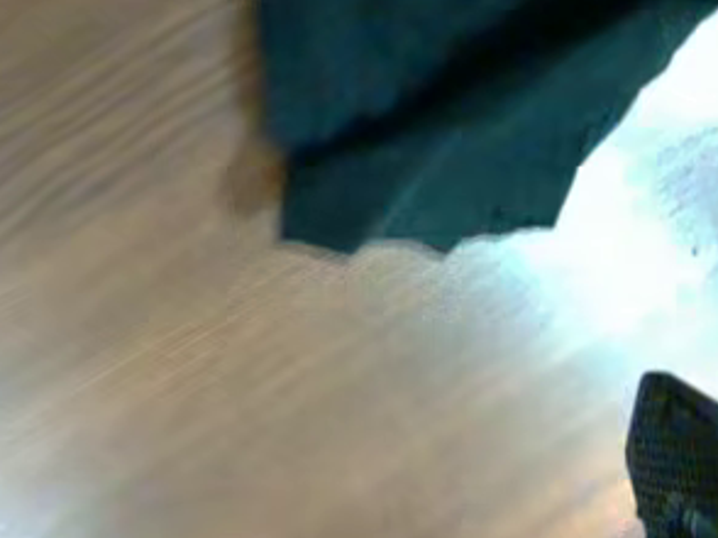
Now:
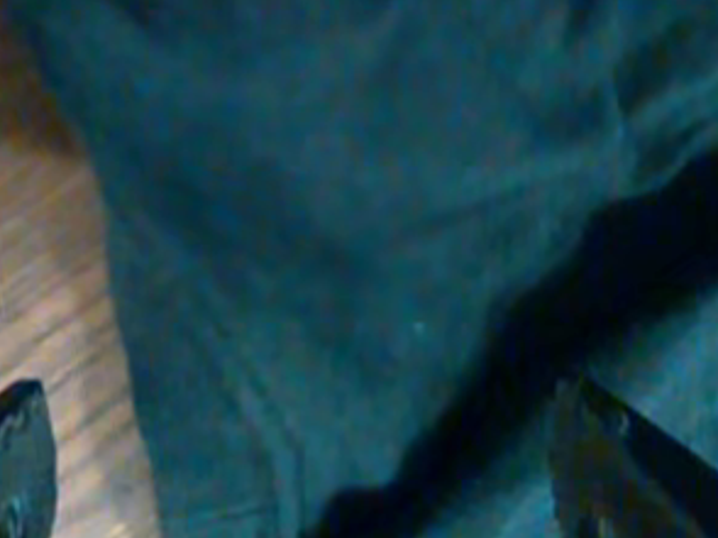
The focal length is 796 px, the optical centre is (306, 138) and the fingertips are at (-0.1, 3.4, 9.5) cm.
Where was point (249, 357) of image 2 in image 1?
[319, 36]
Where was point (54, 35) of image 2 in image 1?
out of view
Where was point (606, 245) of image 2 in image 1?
[525, 15]
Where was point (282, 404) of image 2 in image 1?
[334, 59]
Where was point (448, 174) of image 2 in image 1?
out of view
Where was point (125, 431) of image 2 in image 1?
[252, 67]
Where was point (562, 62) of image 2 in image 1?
out of view
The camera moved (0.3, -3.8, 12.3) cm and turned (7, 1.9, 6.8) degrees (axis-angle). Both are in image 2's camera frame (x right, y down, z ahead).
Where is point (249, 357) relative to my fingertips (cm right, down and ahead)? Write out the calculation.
Same point in image 1: (319, 36)
Lens distortion: small
Corrected for the turn = (319, 36) rotated by (-7, -1.9, -6.8) degrees = (286, 134)
Shift in y = 134 - 357 = -223 px
Pixels from centre = 134 - 138 = -4 px
Depth = (focal length * move down - pixels from centre * move ahead) / shift = (796 * (-3.8) - (-4) * 12.3) / (-223) = (-3024.8 - (-49.2)) / (-223) = -2975.6 / (-223) = 13.3 cm
Right of the camera = (x - centre x) * depth / focal length = (249 - 306) * 13.3 / 796 = -1.0 cm
Down from the camera = (y - centre y) * depth / focal length = (357 - 138) * 13.3 / 796 = 3.7 cm
From the fingertips = (right, down, depth) - fingertips = (-1.0, 3.7, 13.3) - (-0.1, 3.4, 9.5) = (-0.9, 0.3, 3.8) cm
Between the fingers? no
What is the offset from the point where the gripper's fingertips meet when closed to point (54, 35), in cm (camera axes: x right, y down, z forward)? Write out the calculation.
Same point in image 1: out of view, so can't triangulate
Estimated depth ~ 11.9 cm
Right of the camera = (x - centre x) * depth / focal length = (54 - 306) * 11.9 / 796 = -3.8 cm
Down from the camera = (y - centre y) * depth / focal length = (35 - 138) * 11.9 / 796 = -1.5 cm
From the fingertips = (right, down, depth) - fingertips = (-3.8, -1.5, 11.9) - (-0.1, 3.4, 9.5) = (-3.7, -4.9, 2.4) cm
Between the fingers? no
